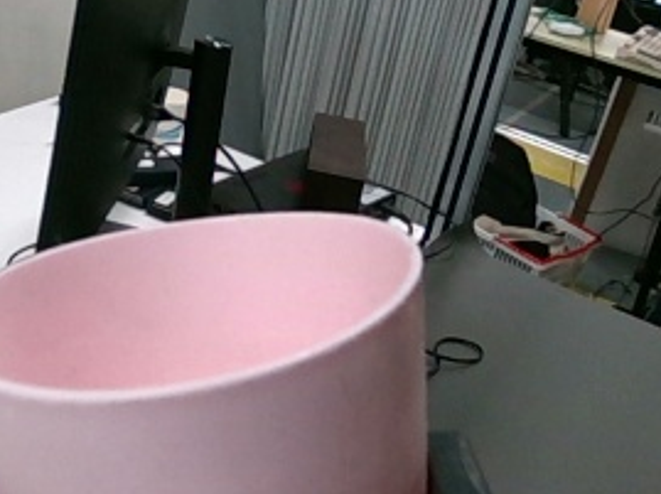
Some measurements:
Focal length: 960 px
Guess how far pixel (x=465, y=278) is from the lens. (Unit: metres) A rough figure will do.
1.36m
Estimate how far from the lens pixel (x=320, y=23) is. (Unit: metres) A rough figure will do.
2.69m
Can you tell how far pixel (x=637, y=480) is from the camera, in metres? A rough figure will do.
1.05m
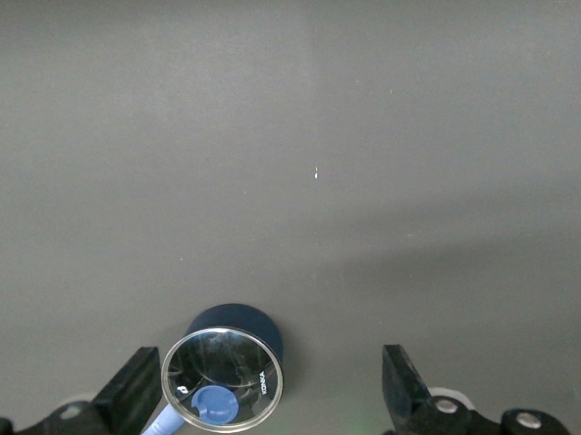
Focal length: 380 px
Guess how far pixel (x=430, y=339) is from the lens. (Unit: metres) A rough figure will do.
0.60m
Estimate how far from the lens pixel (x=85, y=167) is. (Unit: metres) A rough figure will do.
0.55m
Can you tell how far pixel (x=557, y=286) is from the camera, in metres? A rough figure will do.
0.57m
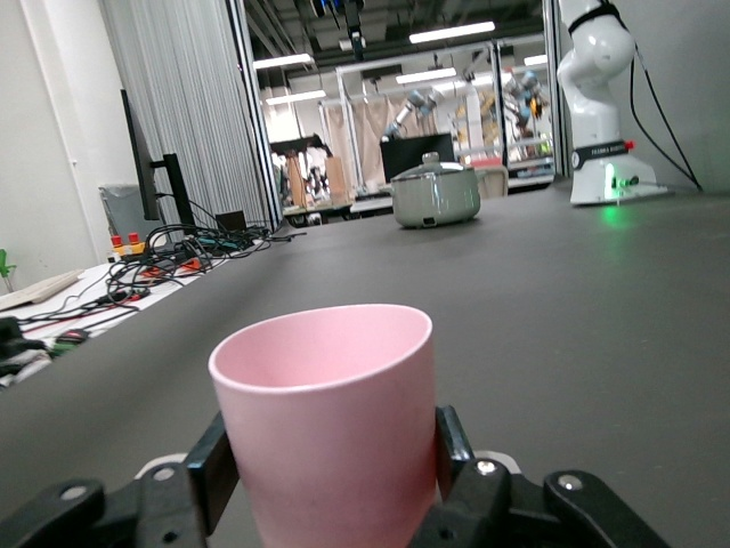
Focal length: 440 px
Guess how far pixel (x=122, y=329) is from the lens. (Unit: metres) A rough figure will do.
0.64m
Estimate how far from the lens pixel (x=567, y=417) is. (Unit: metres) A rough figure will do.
0.26m
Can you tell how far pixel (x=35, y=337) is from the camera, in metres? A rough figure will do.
0.70m
